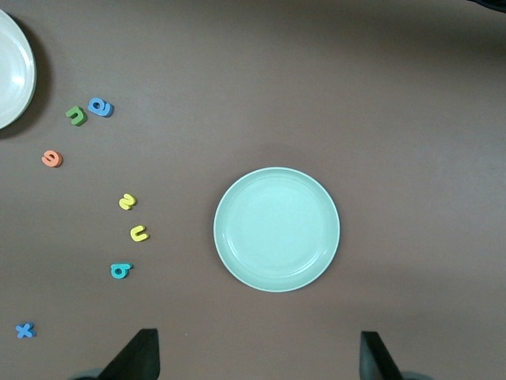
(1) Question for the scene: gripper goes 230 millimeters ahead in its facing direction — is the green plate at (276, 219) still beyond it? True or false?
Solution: True.
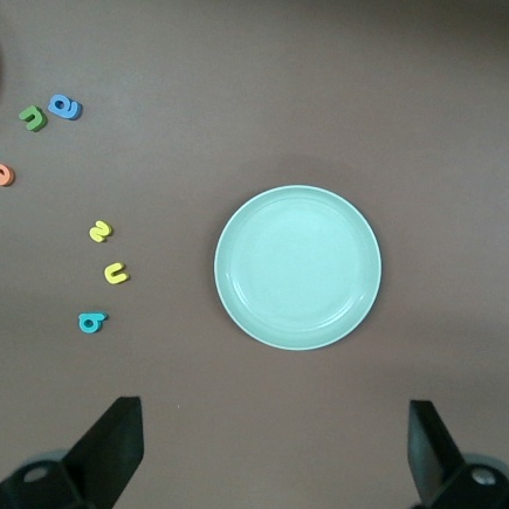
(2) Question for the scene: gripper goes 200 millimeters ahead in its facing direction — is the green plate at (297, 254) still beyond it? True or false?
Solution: True.
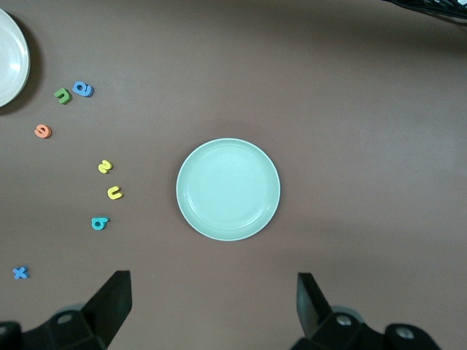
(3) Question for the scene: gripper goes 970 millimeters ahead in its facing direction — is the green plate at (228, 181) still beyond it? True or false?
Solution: False.
